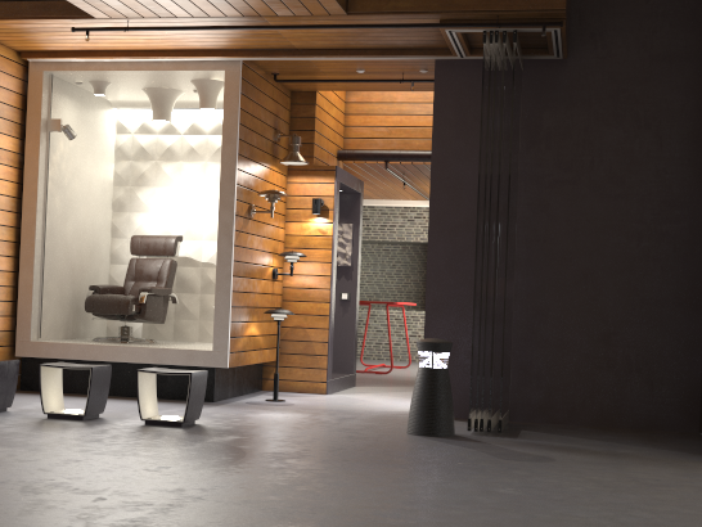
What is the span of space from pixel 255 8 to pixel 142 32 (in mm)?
1354

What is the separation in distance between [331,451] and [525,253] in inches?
126

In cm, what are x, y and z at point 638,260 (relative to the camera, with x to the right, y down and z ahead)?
(235, -3, 934)

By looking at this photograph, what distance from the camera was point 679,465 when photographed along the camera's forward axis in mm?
7089

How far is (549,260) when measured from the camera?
31.1ft

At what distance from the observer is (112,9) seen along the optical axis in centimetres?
858

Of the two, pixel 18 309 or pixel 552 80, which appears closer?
pixel 552 80

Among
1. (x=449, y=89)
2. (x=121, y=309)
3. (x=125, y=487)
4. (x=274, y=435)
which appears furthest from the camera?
(x=121, y=309)

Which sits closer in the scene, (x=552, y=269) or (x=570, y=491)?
(x=570, y=491)

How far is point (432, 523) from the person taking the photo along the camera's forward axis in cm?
483

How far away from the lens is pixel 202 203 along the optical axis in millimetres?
11728

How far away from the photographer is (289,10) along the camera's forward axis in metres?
8.43

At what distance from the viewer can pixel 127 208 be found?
1189cm

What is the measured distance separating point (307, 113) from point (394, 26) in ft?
10.6

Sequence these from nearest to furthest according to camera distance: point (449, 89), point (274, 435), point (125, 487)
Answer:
point (125, 487) < point (274, 435) < point (449, 89)

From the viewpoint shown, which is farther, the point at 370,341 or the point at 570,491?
the point at 370,341

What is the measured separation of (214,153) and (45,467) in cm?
619

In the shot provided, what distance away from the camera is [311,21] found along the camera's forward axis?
8699 mm

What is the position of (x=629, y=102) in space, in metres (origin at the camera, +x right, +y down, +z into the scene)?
(2.29, -1.33, 9.41)

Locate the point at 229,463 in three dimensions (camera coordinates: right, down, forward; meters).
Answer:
(-0.68, 1.12, 6.35)

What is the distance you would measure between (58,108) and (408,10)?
3.90 metres

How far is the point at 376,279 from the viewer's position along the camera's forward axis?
66.5 ft

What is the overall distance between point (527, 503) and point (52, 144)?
21.7 feet
